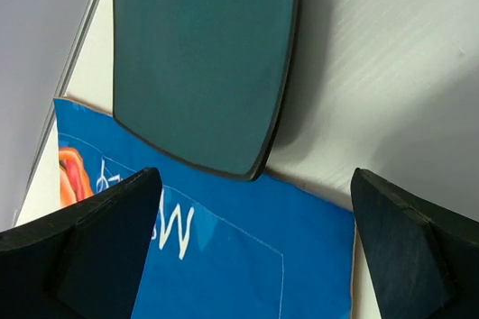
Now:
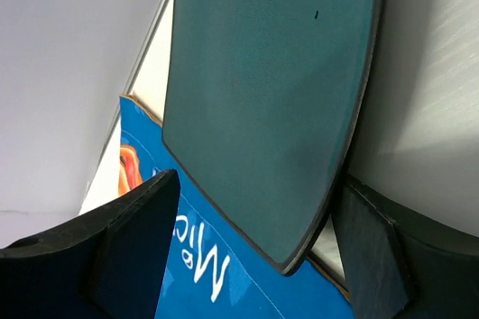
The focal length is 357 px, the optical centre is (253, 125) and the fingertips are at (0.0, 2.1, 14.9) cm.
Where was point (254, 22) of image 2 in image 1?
out of view
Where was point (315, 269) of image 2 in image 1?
[273, 179]
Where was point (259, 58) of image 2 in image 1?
[206, 17]
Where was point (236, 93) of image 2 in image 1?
[187, 52]
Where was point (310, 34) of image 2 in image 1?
out of view
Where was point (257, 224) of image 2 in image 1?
[221, 153]
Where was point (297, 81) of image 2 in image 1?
[242, 26]
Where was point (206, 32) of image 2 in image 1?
[150, 10]
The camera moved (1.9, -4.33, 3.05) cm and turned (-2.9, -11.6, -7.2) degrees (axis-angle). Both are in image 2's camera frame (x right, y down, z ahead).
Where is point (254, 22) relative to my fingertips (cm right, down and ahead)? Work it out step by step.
Same point in image 1: out of view, so can't triangulate
Depth ≈ 17.7 cm
Right of the camera = (x - centre x) * depth / focal length = (254 - 253) * 17.7 / 357 = 0.0 cm
Down from the camera = (y - centre y) * depth / focal length = (22 - 125) * 17.7 / 357 = -5.1 cm
Offset = (right, down, depth) - fingertips = (0.0, -5.1, 17.7) - (0.0, 2.1, 14.9) = (0.0, -7.2, 2.8) cm
Between the fingers? no
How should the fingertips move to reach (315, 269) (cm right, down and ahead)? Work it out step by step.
Same point in image 1: (273, 179)
Lens distortion: small
Corrected for the turn = (273, 179) rotated by (2.9, 11.6, 7.2) degrees = (341, 169)
Shift in y = 169 - 269 = -100 px
Pixels from centre = 169 - 125 = 44 px
Depth = (focal length * move down - pixels from centre * move ahead) / shift = (357 * (-4.33) - 44 * 3.05) / (-100) = (-1545.81 - 134.2) / (-100) = -1680.01 / (-100) = 16.8 cm
Right of the camera = (x - centre x) * depth / focal length = (315 - 253) * 16.8 / 357 = 2.9 cm
Down from the camera = (y - centre y) * depth / focal length = (269 - 125) * 16.8 / 357 = 6.8 cm
Offset = (right, down, depth) - fingertips = (2.9, 6.8, 16.8) - (0.0, 2.1, 14.9) = (2.9, 4.7, 1.9) cm
Between the fingers? no
